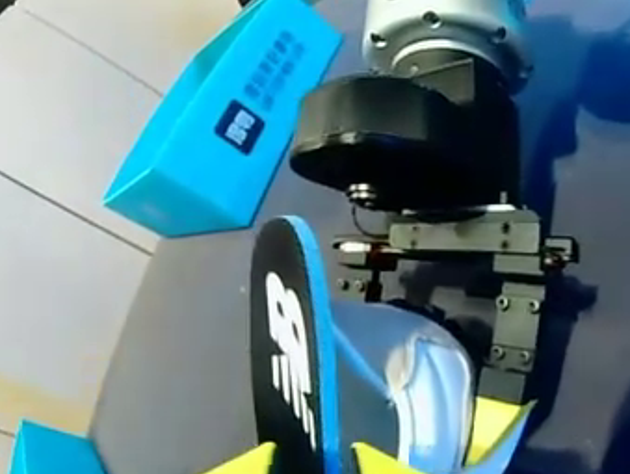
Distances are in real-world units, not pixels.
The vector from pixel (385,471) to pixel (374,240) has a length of 13.7 centimetres.
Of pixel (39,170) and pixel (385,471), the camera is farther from pixel (39,170).
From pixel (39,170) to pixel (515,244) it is 192.8 centimetres.
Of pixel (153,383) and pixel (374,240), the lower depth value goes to pixel (374,240).
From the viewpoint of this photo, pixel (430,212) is 17.3 centimetres away.
